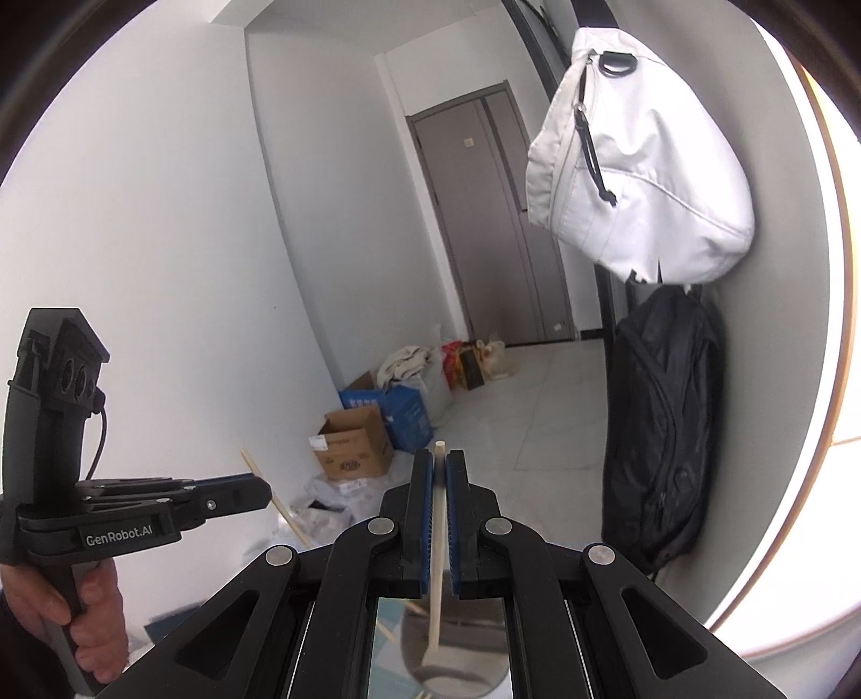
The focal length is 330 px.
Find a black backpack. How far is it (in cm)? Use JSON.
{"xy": [665, 375], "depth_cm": 30.9}
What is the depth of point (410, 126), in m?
2.050
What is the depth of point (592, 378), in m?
1.730
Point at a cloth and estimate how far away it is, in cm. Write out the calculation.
Pixel: (404, 362)
Opposite edges: (376, 377), (430, 350)
Size in pixels = √((430 - 376)² + (377 - 350)²) = 60 px
Actual size ≈ 29.3 cm
Distance = focal length × actual size / size in pixels = 330 × 29.3 / 60 = 161.2 cm
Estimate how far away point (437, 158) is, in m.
2.135
